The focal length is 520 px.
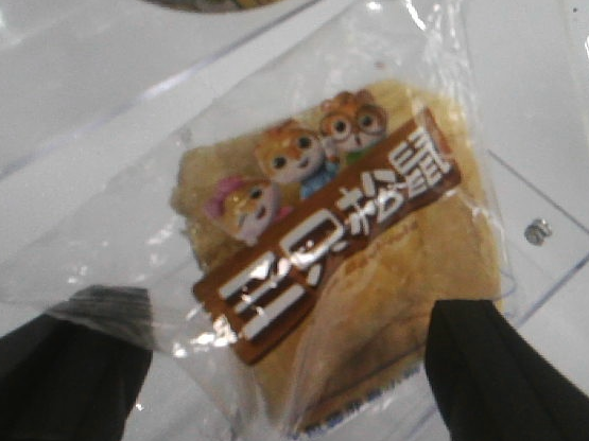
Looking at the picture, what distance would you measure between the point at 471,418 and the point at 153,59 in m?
0.364

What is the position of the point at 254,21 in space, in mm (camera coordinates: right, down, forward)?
(-31, -154, 402)

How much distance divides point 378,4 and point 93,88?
0.739 feet

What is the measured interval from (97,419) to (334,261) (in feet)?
0.207

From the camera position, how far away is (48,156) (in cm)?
34.3

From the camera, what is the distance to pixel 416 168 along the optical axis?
0.428ft

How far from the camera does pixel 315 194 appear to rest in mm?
130

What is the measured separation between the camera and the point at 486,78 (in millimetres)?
375

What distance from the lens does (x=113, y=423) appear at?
8.4cm

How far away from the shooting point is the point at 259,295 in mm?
122

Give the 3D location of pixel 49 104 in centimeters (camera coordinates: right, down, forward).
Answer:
(-17.1, -8.1, 36.6)

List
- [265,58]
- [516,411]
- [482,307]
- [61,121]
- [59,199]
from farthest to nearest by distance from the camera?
1. [265,58]
2. [61,121]
3. [59,199]
4. [482,307]
5. [516,411]

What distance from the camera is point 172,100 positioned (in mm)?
364

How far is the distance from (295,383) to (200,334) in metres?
0.037

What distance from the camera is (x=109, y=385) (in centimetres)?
8.3

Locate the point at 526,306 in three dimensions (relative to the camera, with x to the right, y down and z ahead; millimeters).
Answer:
(128, 48, 289)

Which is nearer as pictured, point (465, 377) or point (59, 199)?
point (465, 377)

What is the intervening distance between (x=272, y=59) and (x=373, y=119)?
0.262 m

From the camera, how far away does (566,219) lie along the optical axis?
0.317 m

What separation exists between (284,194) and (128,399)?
6.3cm

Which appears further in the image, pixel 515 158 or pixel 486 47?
pixel 486 47

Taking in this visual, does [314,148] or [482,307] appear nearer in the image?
[482,307]

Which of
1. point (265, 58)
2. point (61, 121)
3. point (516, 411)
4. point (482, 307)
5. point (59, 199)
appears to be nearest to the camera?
point (516, 411)
